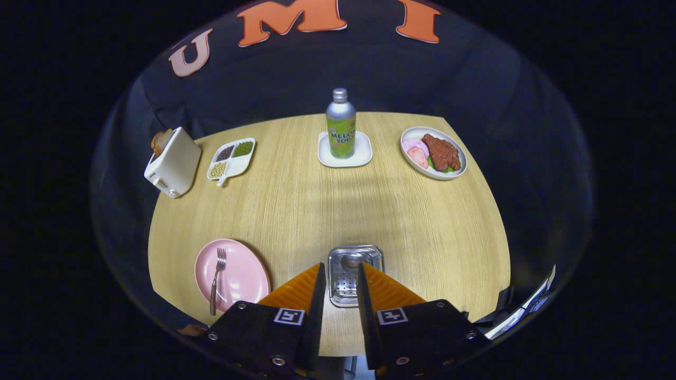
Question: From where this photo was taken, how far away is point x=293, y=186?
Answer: ~396 millimeters

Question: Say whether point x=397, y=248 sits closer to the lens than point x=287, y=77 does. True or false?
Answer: true

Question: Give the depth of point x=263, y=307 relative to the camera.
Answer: ~66 millimeters

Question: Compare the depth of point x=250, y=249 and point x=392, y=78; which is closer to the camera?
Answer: point x=250, y=249

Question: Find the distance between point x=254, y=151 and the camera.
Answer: ~468 millimeters

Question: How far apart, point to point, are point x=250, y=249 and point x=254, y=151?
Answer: ~334 millimeters

